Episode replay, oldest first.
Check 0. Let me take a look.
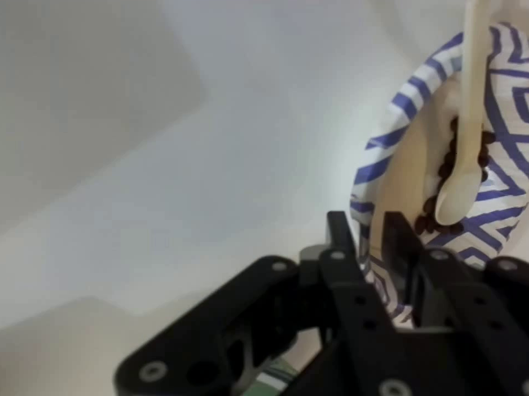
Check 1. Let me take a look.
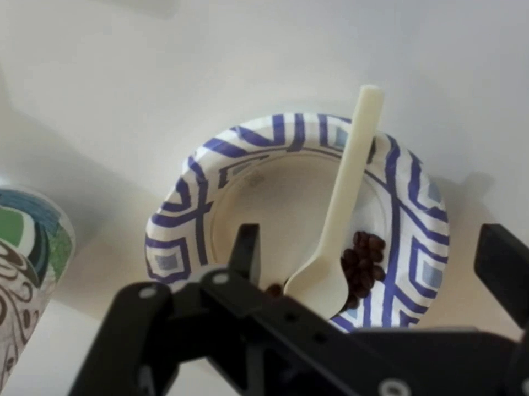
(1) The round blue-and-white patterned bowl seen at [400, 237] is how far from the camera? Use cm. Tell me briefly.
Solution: Approximately 21.6 centimeters.
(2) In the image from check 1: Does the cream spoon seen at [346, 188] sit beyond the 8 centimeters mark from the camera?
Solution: Yes.
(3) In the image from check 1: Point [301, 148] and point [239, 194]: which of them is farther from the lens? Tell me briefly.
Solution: Looks like point [239, 194].
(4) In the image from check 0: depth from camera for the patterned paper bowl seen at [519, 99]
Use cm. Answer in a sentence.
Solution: The camera is 20.0 centimeters from the patterned paper bowl seen at [519, 99].
